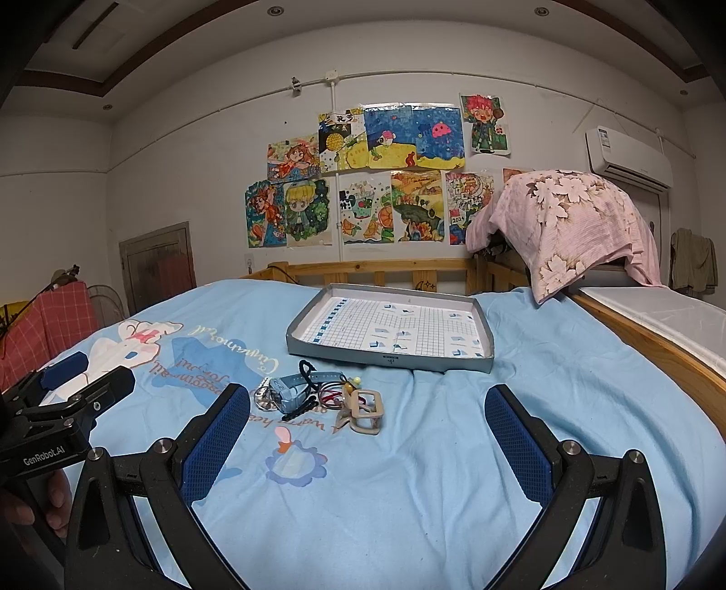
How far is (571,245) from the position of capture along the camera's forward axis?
1.708 ft

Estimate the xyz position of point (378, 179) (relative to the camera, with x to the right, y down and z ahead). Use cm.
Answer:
(6.7, -64.0, 130.2)

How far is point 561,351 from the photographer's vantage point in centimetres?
34.4

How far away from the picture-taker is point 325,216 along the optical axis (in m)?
1.391

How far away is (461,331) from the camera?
0.526 metres

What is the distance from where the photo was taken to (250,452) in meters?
0.250

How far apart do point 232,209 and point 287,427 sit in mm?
1513

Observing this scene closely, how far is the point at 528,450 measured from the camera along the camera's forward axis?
0.066 meters

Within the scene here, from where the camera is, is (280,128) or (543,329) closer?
(543,329)

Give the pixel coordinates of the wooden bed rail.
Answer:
[377, 270]

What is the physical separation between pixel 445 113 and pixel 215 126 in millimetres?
1376

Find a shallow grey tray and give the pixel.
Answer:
(390, 361)

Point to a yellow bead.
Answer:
(345,390)

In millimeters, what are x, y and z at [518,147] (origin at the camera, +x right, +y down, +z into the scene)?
(811, -844, 1141)

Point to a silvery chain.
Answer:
(263,397)

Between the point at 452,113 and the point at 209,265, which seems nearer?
the point at 452,113

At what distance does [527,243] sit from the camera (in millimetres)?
639

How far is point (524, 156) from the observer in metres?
1.149

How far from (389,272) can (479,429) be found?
116.2 cm

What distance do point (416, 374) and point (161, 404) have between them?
1.221 ft

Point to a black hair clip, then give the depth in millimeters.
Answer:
[300,409], 353 millimeters
